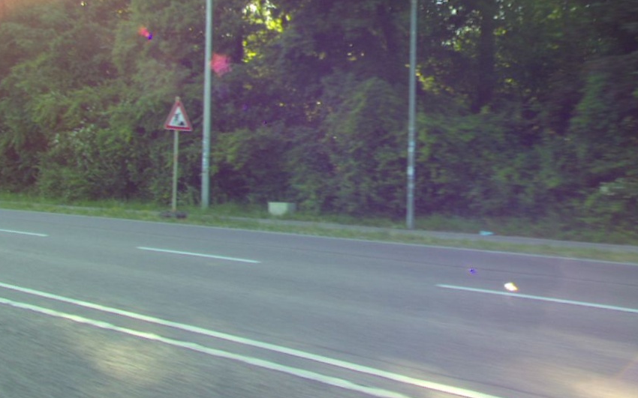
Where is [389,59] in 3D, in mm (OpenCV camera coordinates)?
(2164, -4147, 22695)

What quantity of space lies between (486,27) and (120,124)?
557 inches

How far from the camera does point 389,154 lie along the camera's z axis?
18.6 m

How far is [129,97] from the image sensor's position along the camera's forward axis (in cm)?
2831

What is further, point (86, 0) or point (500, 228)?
point (86, 0)

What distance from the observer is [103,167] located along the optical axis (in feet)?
88.2

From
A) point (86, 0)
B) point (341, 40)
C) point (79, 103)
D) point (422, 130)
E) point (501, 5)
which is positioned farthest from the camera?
point (86, 0)

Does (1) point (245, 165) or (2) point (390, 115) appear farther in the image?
(1) point (245, 165)

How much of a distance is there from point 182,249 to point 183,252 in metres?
0.39

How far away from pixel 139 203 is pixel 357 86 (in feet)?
33.8

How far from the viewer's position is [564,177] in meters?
16.8

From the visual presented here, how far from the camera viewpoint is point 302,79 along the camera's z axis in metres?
21.8

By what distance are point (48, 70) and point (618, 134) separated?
23.8 m

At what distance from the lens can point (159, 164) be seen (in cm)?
2491

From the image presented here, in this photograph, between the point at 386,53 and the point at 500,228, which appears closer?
the point at 500,228

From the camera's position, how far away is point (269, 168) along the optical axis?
74.4ft

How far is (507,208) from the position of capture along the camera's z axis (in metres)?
16.7

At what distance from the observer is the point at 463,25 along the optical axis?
93.3 ft

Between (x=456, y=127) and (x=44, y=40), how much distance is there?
20.8m

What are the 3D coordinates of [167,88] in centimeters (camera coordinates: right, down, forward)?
(-545, -387, 2664)

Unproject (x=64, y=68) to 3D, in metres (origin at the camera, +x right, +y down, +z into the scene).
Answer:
(-11.02, -5.48, 31.91)

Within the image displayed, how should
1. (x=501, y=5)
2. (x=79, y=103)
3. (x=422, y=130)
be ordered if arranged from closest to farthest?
1. (x=422, y=130)
2. (x=79, y=103)
3. (x=501, y=5)

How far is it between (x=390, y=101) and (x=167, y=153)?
906 cm
